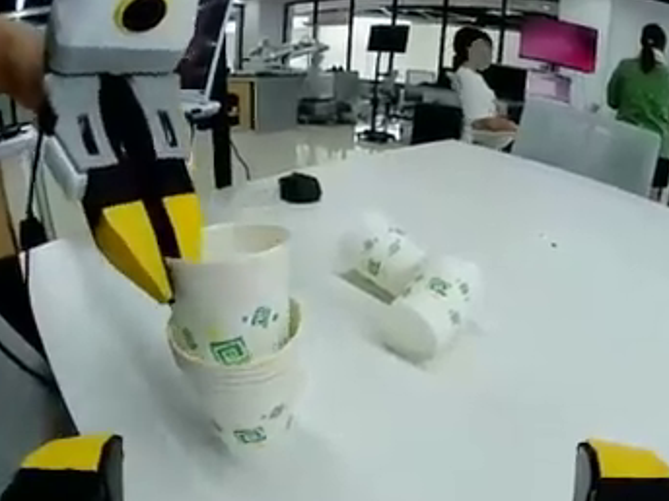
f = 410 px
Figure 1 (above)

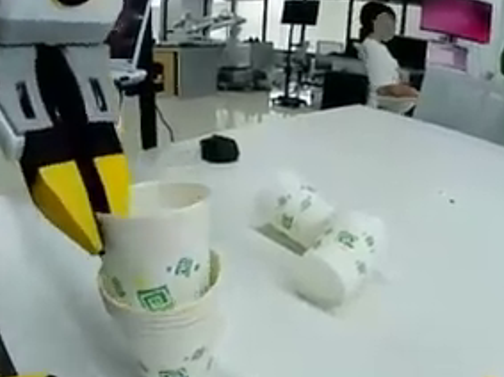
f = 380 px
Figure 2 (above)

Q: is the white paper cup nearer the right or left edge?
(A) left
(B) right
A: (A) left
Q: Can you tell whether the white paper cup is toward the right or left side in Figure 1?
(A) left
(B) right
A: (A) left
